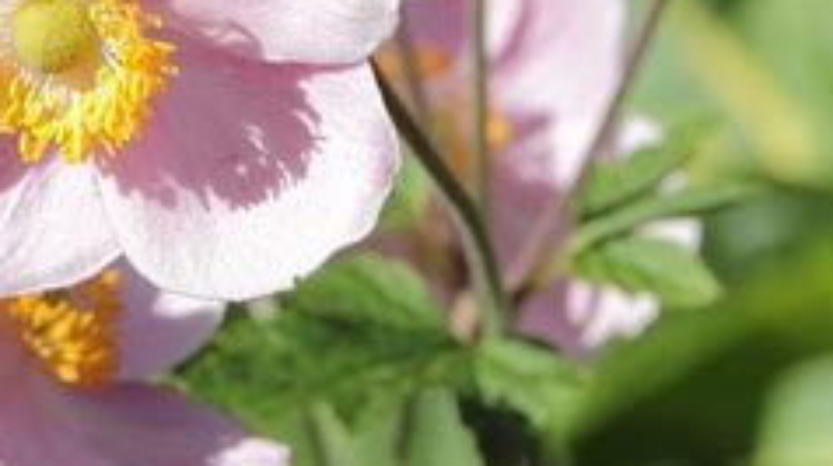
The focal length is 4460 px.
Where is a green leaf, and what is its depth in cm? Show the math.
Location: (649, 268)
Opposite edges: (575, 254), (719, 285)
Apparent size = √((719 − 575)² + (285 − 254)²) = 147 px
Physical size ≈ 1.5 cm
Depth = focal length × physical size / apparent size = 4460 × 1.5 / 147 = 45.5 cm
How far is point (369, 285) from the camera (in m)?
0.45
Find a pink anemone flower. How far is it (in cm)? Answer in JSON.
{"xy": [75, 8], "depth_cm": 42.4}
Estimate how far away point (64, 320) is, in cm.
44.7
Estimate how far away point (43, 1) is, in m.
0.42
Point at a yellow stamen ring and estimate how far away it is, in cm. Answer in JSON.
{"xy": [47, 43], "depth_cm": 41.7}
